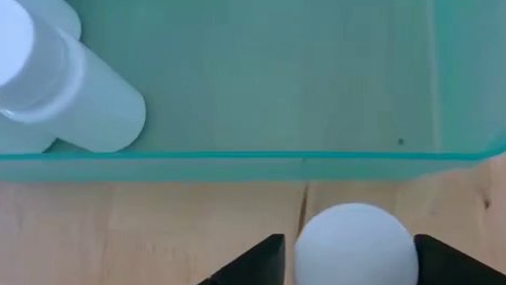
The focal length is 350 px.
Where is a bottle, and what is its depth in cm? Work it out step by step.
Pixel: (49, 85)
Opposite edges: (20, 122), (65, 34)
Apparent size = √((65 − 20)² + (122 − 34)²) = 99 px
Real size ≈ 3.8 cm
Depth = focal length × real size ÷ apparent size = 350 × 3.8 ÷ 99 = 13.4 cm
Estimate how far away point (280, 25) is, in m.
0.194
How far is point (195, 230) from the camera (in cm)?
17.4
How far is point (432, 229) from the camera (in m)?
0.169
